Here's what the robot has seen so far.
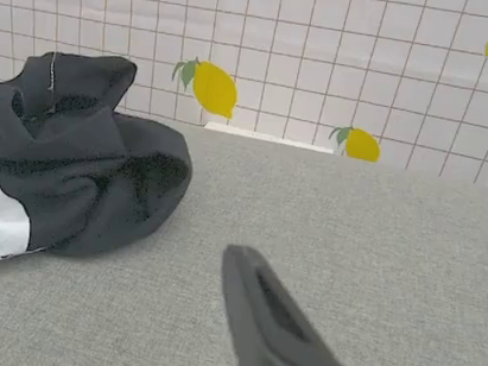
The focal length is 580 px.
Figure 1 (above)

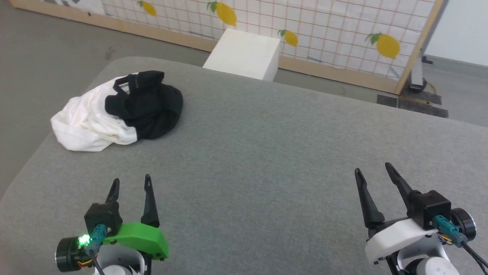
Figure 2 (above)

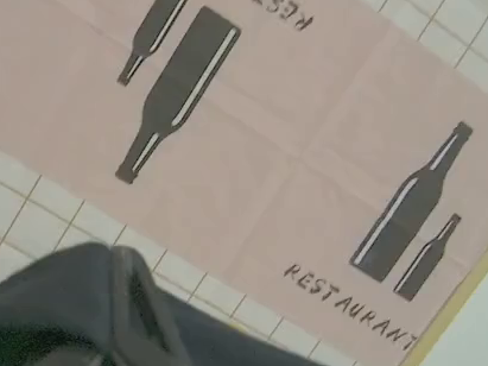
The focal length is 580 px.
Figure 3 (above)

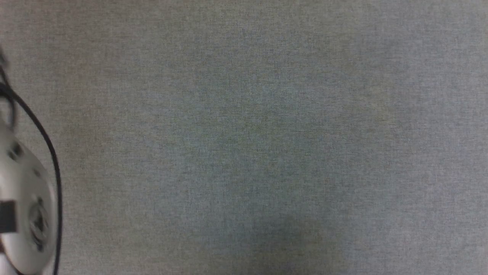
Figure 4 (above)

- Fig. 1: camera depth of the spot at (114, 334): 28.5 cm
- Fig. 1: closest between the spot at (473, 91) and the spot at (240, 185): The spot at (240, 185)
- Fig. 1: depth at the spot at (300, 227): 39.5 cm
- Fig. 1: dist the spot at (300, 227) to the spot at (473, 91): 62.4 cm
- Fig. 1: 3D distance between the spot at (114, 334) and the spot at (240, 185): 17.6 cm
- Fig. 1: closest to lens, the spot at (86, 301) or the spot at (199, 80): The spot at (86, 301)
